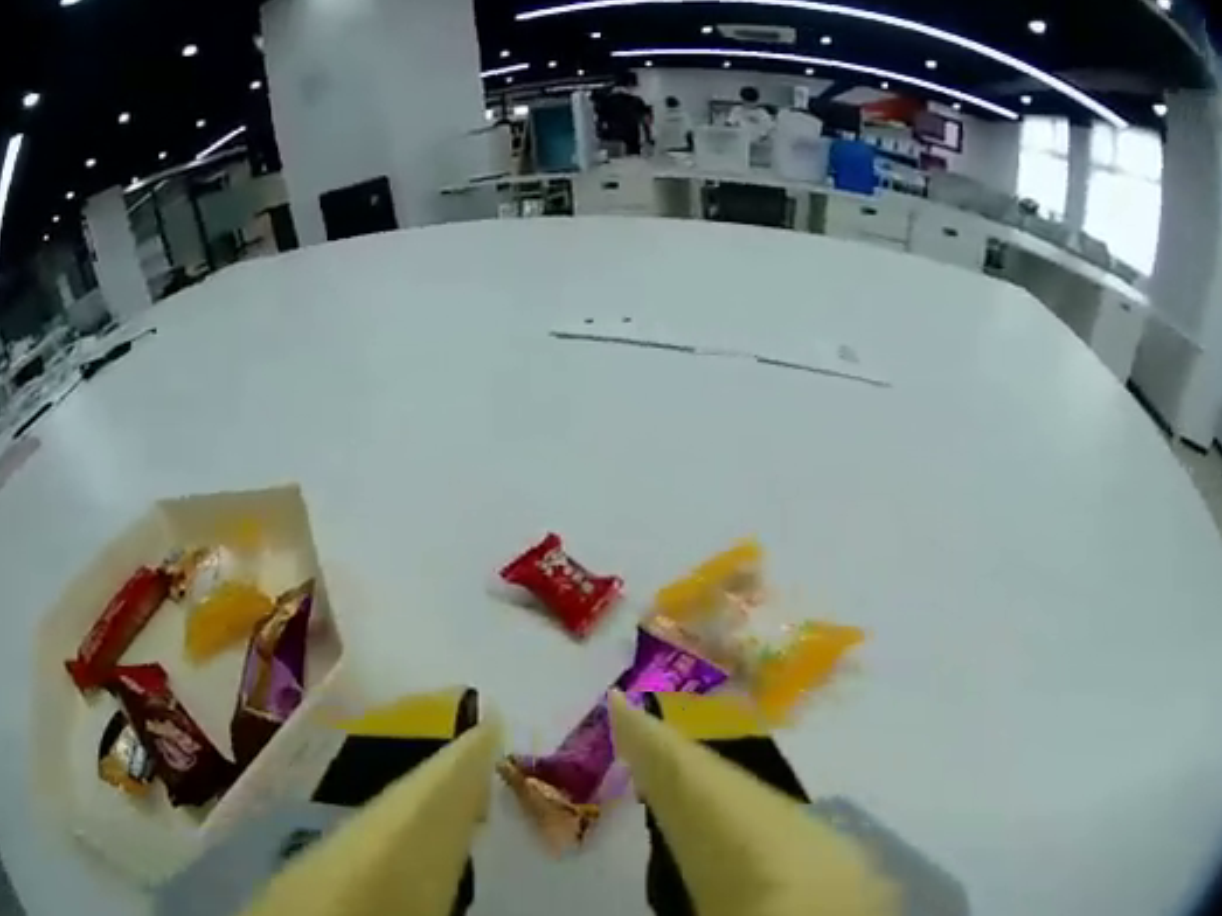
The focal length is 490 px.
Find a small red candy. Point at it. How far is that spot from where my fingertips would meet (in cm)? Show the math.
Where the fingertips would meet: pixel (598, 676), depth: about 12.8 cm
Small red candy: pixel (578, 597), depth: about 18.5 cm
Ahead = object depth - fingertip depth = 18.5 - 12.8 = 5.7 cm
Right of the fingertips: about -0.4 cm
Down from the fingertips: about -0.9 cm
Straight-line distance = sqrt(ahead^2 + right^2 + down^2) = sqrt(5.7^2 + (-0.4)^2 + (-0.9)^2) = 5.8 cm
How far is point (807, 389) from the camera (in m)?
0.310
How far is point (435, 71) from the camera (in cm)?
215.8
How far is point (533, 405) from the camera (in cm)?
31.9
